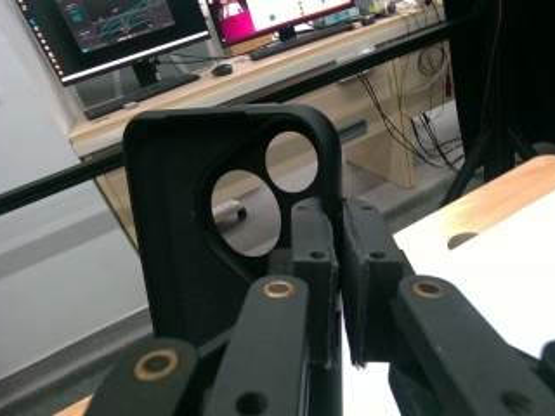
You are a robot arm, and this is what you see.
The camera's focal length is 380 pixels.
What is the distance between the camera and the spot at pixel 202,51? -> About 172.3 cm.
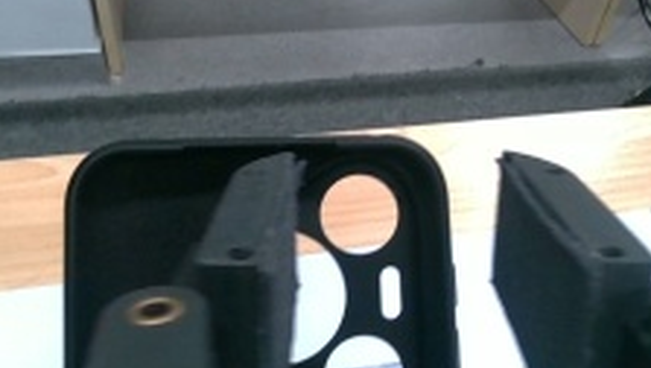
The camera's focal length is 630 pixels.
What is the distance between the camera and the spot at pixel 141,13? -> About 159.4 cm.
